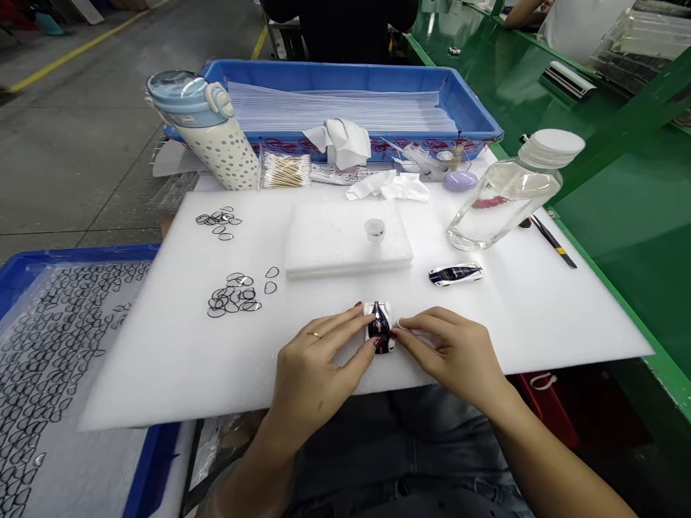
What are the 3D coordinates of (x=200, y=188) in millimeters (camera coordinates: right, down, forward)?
(-250, -166, 443)

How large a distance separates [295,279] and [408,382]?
19.3cm

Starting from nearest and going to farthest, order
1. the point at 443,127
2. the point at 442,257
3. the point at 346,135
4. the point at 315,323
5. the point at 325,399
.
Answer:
the point at 325,399 → the point at 315,323 → the point at 442,257 → the point at 346,135 → the point at 443,127

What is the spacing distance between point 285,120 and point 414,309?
607mm

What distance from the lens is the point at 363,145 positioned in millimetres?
364

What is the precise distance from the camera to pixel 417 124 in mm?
499

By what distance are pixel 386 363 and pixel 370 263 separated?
142 mm

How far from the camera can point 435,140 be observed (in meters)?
0.378

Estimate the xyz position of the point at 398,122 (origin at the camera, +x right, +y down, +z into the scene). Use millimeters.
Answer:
(123, -409, 505)

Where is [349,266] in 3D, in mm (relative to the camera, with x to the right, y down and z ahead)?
(7, 12, 272)

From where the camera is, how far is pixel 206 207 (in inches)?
14.89

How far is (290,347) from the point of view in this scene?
206mm

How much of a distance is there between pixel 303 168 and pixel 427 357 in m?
0.405

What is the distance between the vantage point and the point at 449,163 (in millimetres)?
394

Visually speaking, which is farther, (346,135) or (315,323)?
(346,135)

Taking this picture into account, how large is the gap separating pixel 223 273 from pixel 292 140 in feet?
0.970

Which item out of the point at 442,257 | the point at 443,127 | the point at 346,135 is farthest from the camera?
the point at 443,127

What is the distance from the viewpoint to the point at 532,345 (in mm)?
229

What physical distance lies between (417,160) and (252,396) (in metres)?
0.467

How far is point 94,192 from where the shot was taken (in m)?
1.543

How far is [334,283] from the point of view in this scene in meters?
0.291

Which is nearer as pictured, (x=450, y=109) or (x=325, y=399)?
(x=325, y=399)
